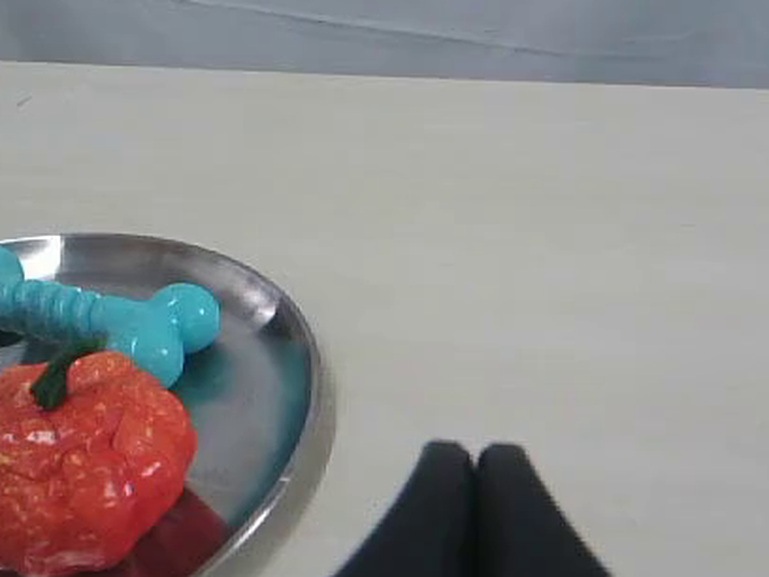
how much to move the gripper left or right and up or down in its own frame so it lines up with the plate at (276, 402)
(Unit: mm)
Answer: Left by 72 mm, down by 109 mm
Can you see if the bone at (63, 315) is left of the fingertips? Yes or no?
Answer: Yes
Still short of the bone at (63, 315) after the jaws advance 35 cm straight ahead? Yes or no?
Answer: No
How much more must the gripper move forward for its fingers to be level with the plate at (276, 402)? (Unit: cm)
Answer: 24.3 cm
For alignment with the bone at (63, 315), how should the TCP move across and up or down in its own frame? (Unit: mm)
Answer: Left by 166 mm, down by 83 mm
